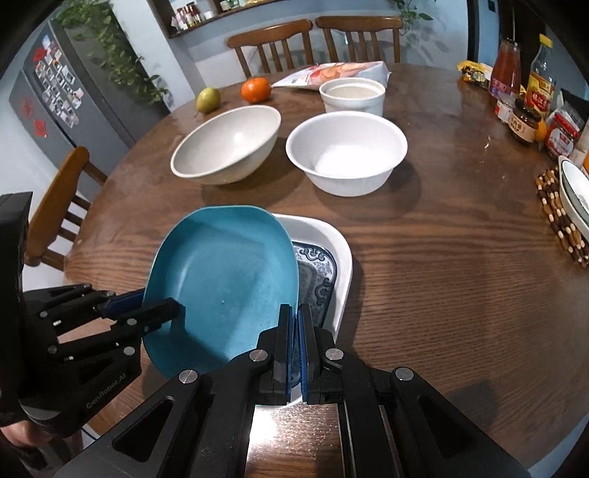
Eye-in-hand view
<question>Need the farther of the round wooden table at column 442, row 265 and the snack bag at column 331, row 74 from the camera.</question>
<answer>The snack bag.</answer>
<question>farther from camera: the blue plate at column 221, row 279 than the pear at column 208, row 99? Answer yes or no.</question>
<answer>No.</answer>
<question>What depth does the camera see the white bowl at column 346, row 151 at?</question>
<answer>23.7cm.</answer>
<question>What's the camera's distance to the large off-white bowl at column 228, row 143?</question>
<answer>28.0cm.</answer>
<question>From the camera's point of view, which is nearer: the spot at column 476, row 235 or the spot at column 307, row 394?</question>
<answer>The spot at column 307, row 394.</answer>
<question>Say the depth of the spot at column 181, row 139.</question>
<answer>38.7cm.</answer>
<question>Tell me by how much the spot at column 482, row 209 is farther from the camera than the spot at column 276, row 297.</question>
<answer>2.9cm.</answer>
